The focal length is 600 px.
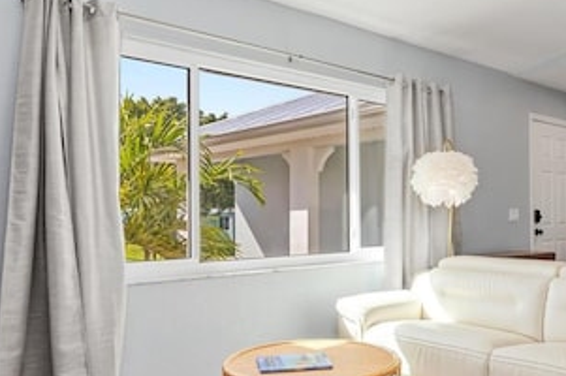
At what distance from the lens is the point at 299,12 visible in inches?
154

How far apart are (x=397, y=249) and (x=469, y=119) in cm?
149

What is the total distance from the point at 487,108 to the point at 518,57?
0.49m

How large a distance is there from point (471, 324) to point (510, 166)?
229cm

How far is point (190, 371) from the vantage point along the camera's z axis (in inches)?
132

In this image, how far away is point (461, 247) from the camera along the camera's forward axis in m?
4.74

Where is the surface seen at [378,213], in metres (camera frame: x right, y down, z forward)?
(0.73, 0.19, 4.42)

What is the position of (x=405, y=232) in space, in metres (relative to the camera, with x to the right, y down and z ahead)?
(0.89, 0.32, 4.23)

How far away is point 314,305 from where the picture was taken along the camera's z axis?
3918 millimetres

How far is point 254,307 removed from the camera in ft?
11.9

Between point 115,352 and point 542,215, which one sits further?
point 542,215

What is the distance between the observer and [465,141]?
4902 mm

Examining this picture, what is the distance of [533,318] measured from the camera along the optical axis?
3.14m

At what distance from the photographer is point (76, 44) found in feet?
9.52

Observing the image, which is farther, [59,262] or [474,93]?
[474,93]

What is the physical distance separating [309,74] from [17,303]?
221cm

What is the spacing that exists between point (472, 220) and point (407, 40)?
160 cm

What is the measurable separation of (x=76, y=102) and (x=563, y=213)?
16.1ft

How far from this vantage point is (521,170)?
537 cm

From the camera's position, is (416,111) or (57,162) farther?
(416,111)

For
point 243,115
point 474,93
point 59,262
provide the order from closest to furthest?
1. point 59,262
2. point 243,115
3. point 474,93

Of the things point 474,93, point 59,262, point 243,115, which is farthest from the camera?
point 474,93

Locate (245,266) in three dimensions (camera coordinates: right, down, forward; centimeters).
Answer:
(-21, 47, 367)
